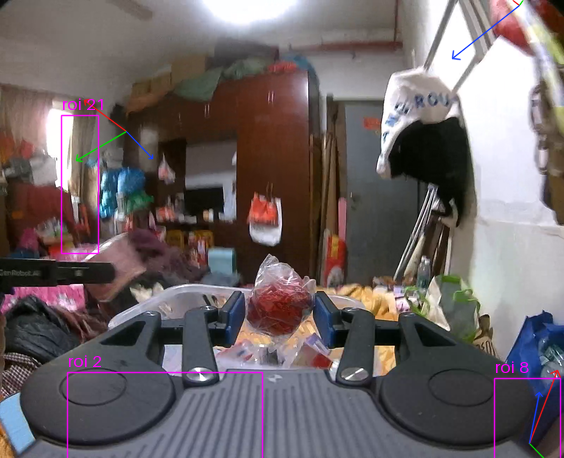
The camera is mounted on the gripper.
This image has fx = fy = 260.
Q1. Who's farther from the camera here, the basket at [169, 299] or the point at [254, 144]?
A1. the point at [254, 144]

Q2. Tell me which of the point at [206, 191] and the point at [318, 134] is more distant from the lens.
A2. the point at [206, 191]

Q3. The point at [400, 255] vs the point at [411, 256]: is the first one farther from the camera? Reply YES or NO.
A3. YES

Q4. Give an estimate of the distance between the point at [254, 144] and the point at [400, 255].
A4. roughly 1.89 m

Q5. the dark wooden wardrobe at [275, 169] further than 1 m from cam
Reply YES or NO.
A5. YES

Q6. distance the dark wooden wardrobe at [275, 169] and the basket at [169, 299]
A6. roughly 2.29 m

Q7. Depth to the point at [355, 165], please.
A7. roughly 2.57 m

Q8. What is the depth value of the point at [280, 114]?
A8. roughly 2.43 m

